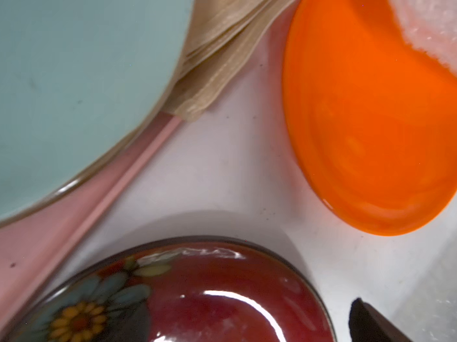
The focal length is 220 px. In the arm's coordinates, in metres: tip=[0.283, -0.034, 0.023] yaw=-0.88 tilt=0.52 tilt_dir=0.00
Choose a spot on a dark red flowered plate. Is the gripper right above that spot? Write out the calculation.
Dark red flowered plate: at (224, 319)
Where the gripper would land: (238, 297)
Offset right in the picture ≈ -0.007 m
Offset up in the picture ≈ -0.010 m
Picture right, in the arm's axes = (cos(yaw), sin(yaw)) = (cos(-0.88), sin(-0.88)) = (0.637, -0.771)
Picture up, in the arm's axes = (-sin(yaw), cos(yaw)) = (0.771, 0.637)
Move = offset right · picture right + offset up · picture up = -0.007 · (0.637, -0.771) + (-0.010) · (0.771, 0.637) = (-0.012, -0.001) m
Goal = tip + move = (0.283, -0.034) + (-0.012, -0.001) = (0.271, -0.035) m
Distance to move = √((-0.012)² + (-0.001)²) = 0.012 m
Lined up (within 0.02 m)? 0.012 < 0.02, so yes
